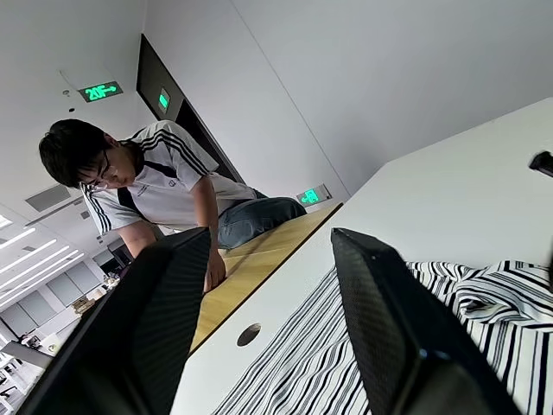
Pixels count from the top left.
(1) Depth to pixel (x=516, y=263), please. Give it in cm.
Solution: 25.0 cm, roughly.
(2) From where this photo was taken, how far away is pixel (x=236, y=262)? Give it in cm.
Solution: I'd say 93.8 cm.
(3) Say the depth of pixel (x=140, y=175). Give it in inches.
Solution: I'd say 38.0 in.
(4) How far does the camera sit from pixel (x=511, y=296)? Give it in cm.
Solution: About 22.5 cm.
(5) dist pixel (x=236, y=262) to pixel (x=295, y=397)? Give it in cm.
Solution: Just about 68.4 cm.
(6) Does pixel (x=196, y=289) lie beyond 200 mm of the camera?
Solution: Nope.
